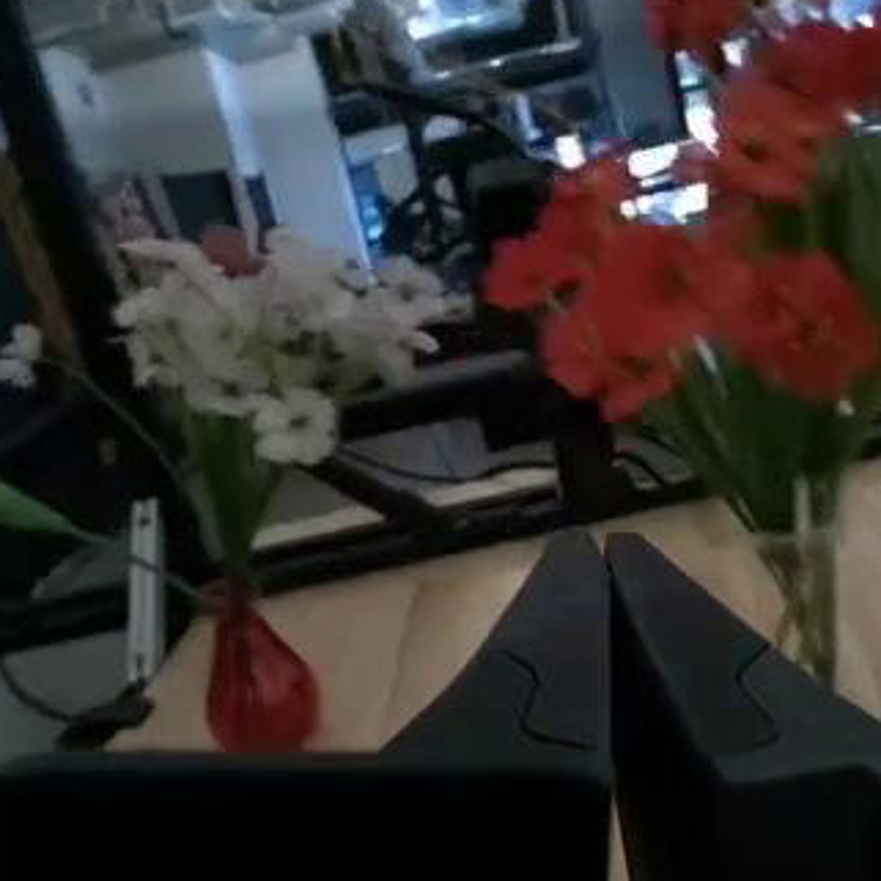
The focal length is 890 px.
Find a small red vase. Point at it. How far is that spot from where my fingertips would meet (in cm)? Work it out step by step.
Where the fingertips would meet: at (604, 567), depth ≈ 10.9 cm
Small red vase: at (264, 698), depth ≈ 52.5 cm
Ahead = object depth - fingertip depth = 52.5 - 10.9 = 41.6 cm
Right of the fingertips ≈ -16.0 cm
Down from the fingertips ≈ 14.9 cm
Straight-line distance = √(ahead² + right² + down²) = √(41.6² + (-16.0)² + 14.9²) = 47.0 cm
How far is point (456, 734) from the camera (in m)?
0.060
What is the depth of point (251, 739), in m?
0.519
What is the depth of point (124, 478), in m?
0.750
